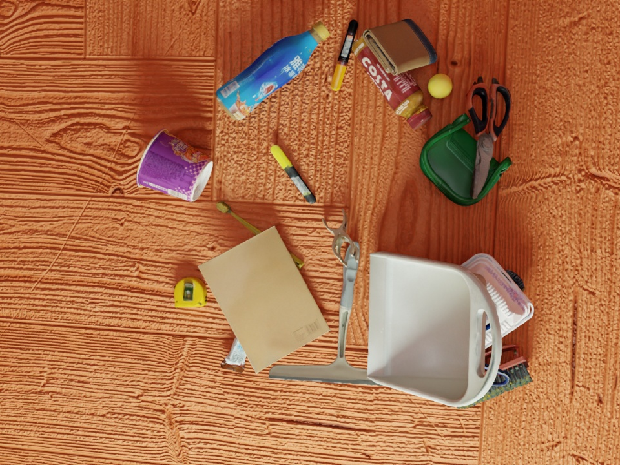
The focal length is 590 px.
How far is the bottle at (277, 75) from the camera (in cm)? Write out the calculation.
Opposite edges: (223, 109), (325, 27)
Real size parallel to the image plane ≈ 22.2 cm
Size in pixels = √((325 − 223)² + (109 − 27)²) = 131 px
Depth = focal length × real size / size in pixels = 590 × 22.2 / 131 = 100.0 cm
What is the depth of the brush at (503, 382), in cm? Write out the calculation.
Opposite edges: (459, 407), (531, 377)
Real size parallel to the image plane ≈ 13.2 cm
Size in pixels = √((531 − 459)² + (407 − 377)²) = 78 px
Depth = focal length × real size / size in pixels = 590 × 13.2 / 78 = 99.8 cm
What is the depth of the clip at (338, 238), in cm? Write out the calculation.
Opposite edges: (324, 217), (344, 267)
Real size parallel to the image plane ≈ 9.2 cm
Size in pixels = √((344 − 324)² + (267 − 217)²) = 54 px
Depth = focal length × real size / size in pixels = 590 × 9.2 / 54 = 100.5 cm
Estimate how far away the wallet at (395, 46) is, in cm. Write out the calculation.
Opposite edges: (362, 33), (436, 60)
Real size parallel to the image plane ≈ 12.7 cm
Size in pixels = √((436 − 362)² + (60 − 33)²) = 79 px
Depth = focal length × real size / size in pixels = 590 × 12.7 / 79 = 94.8 cm
